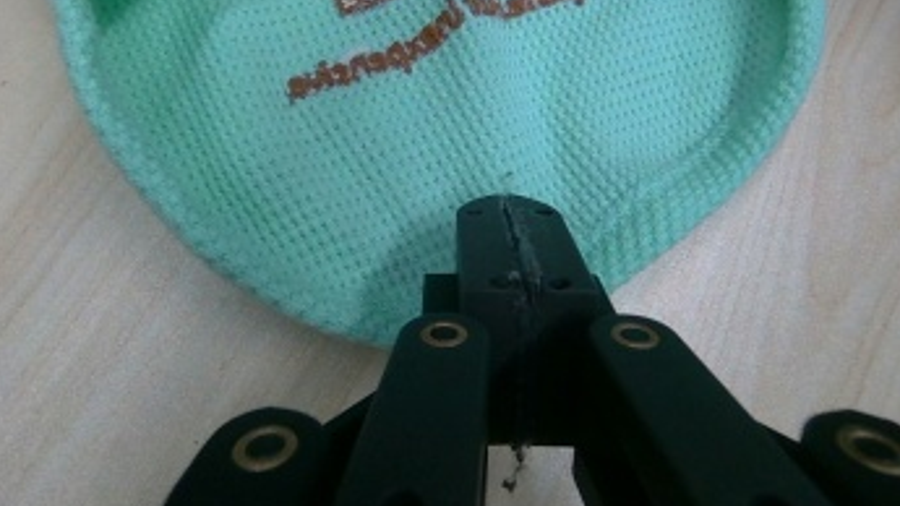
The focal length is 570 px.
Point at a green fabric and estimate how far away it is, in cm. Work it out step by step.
Location: (606, 103)
Endpoints: (92, 119), (789, 119)
Size in the image = 789 - 92 = 697 px
Real size: about 14.0 cm
Distance = focal length * real size / size in the image = 570 * 14.0 / 697 = 11.4 cm
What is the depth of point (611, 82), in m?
0.128
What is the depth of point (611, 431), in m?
0.064
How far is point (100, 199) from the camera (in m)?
0.110
